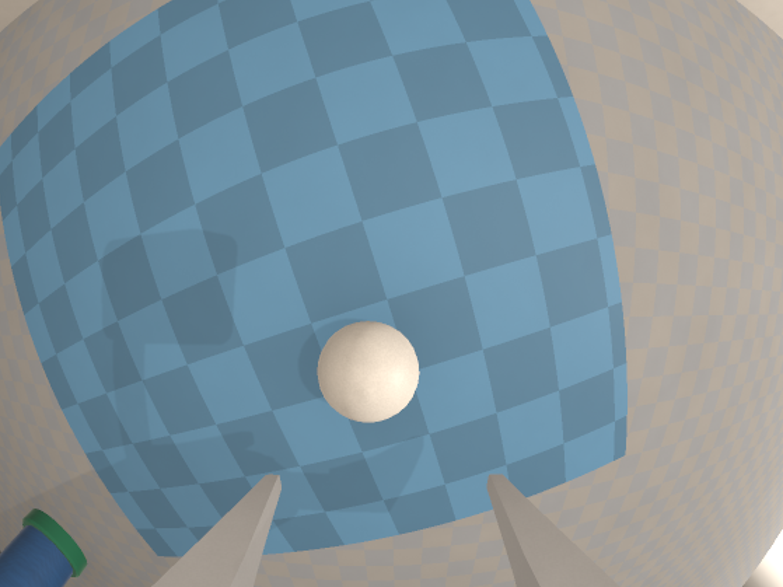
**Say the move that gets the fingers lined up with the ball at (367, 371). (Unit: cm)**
left by 0.6 centimeters / up by 4.1 centimeters

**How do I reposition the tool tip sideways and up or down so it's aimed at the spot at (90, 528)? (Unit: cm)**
left by 27.9 centimeters / down by 15.0 centimeters

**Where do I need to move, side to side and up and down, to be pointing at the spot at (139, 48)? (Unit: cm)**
left by 14.0 centimeters / up by 21.1 centimeters

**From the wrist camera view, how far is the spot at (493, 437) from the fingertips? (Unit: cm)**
around 8.3 centimeters

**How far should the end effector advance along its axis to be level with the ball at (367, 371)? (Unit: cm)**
around 1.5 centimeters

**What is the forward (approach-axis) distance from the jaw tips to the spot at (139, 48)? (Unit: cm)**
around 6.2 centimeters

